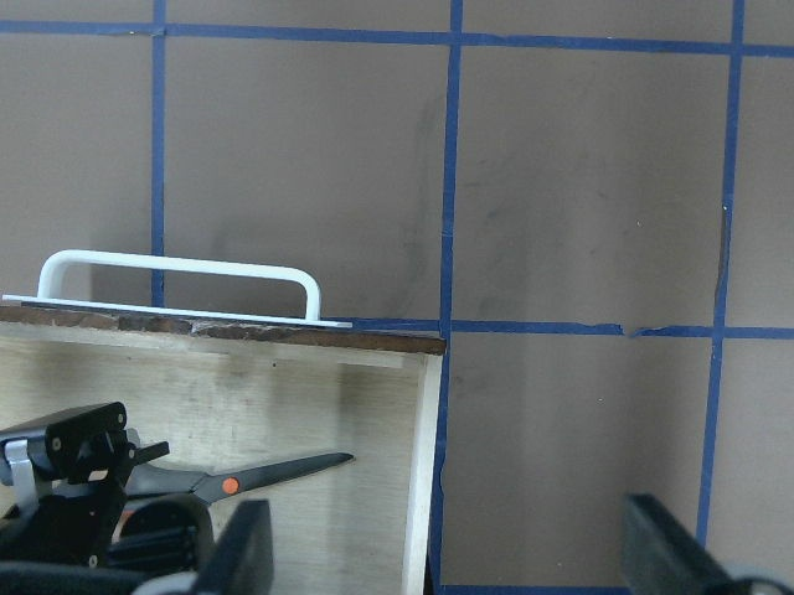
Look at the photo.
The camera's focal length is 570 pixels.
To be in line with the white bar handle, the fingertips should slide 0.222m to the left.
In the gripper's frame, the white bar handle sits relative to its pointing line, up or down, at 0.052m up.
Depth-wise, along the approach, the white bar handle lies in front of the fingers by 0.191m.
